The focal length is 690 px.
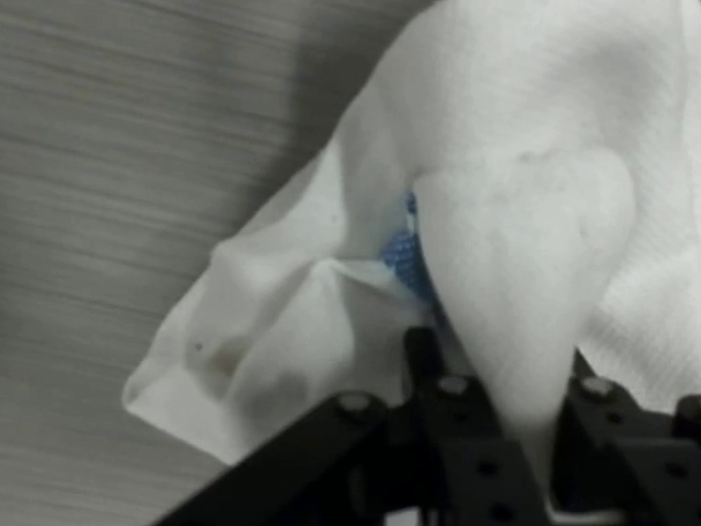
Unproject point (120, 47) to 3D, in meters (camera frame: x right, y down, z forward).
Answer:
(-0.050, -0.047, 0.153)

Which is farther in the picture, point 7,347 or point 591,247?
point 7,347

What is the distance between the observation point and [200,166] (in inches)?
6.45

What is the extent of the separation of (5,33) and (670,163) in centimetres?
14.8

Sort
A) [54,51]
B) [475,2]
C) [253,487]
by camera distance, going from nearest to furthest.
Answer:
[253,487], [475,2], [54,51]

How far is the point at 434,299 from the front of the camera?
6.12 inches

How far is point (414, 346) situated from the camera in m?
0.150

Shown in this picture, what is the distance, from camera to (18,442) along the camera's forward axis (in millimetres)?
201

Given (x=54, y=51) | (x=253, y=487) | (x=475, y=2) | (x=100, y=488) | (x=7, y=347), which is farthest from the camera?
(x=100, y=488)

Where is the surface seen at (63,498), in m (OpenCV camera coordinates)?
(-0.087, 0.072, 0.210)

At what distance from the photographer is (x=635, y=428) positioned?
0.116m

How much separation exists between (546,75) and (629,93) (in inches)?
0.79

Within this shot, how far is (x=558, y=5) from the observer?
134 mm

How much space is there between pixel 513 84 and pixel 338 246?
5.4cm

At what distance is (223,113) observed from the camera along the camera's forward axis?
0.158 meters

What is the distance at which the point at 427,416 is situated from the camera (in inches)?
4.73

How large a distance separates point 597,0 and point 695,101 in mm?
35

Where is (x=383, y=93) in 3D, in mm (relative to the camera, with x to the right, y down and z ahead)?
(7, -35, 146)

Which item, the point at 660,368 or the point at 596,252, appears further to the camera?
the point at 660,368

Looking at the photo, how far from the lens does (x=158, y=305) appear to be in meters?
0.180

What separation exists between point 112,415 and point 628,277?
0.469ft

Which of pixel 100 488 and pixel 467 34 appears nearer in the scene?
pixel 467 34

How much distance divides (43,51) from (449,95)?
3.53 inches
